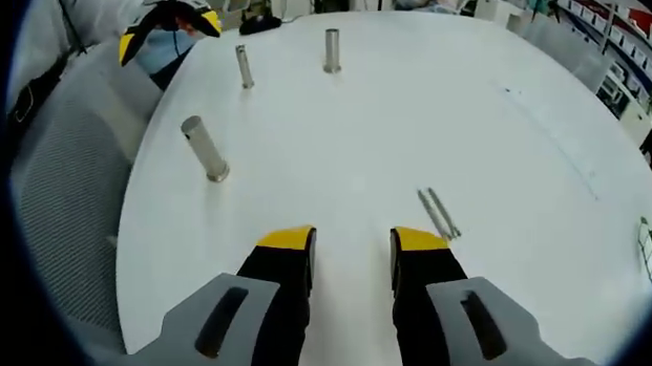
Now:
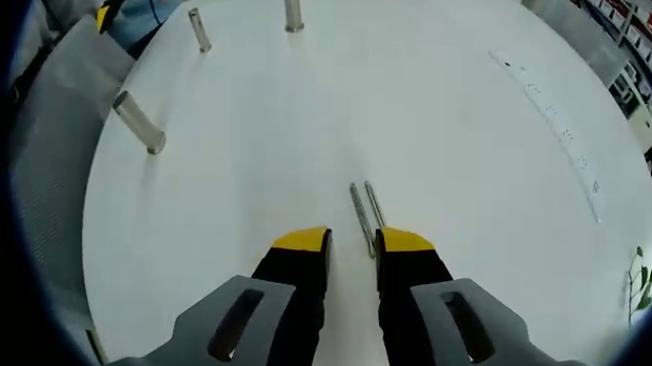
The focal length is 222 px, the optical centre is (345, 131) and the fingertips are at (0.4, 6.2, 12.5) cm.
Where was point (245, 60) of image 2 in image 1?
[296, 97]
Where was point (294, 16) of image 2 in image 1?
[333, 58]
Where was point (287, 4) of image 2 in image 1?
[328, 47]
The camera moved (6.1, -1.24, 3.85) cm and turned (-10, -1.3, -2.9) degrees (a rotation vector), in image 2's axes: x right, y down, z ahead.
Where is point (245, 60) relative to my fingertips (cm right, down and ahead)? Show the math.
Same point in image 1: (296, 97)
Lens distortion: too large to triangulate
Depth ~ 22.9 cm
Right of the camera ~ -11.7 cm
Down from the camera ~ -8.2 cm
Offset = (right, down, depth) - fingertips = (-11.7, -8.2, 22.9) - (0.4, 6.2, 12.5) = (-12.1, -14.4, 10.4) cm
Would the fingertips close on that exact spot? no
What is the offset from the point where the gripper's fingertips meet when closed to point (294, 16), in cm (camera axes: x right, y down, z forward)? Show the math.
Same point in image 1: (333, 58)
Lens distortion: too large to triangulate
Depth ~ 24.8 cm
Right of the camera ~ -6.5 cm
Down from the camera ~ -14.5 cm
Offset = (right, down, depth) - fingertips = (-6.5, -14.5, 24.8) - (0.4, 6.2, 12.5) = (-6.9, -20.7, 12.3) cm
Would the fingertips close on that exact spot? no
